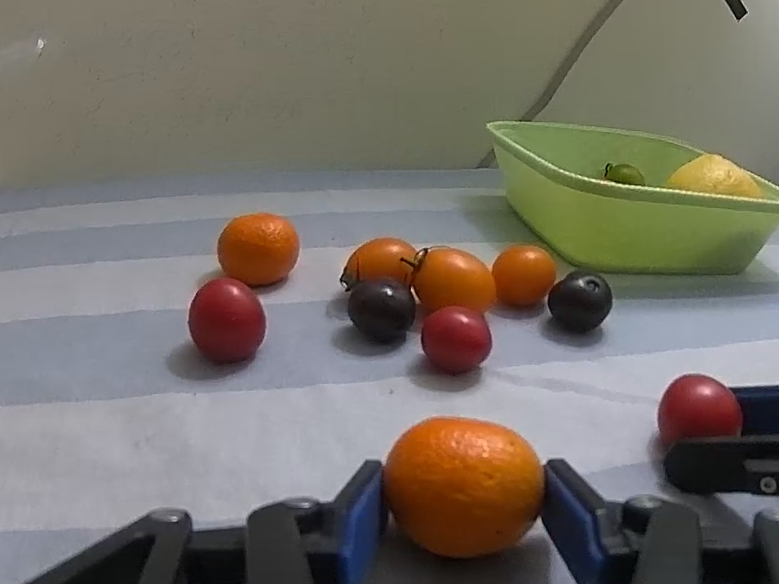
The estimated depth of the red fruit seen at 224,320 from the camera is 211 mm.
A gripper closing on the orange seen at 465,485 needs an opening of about 38 mm.
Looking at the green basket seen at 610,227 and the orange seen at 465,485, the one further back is the green basket.
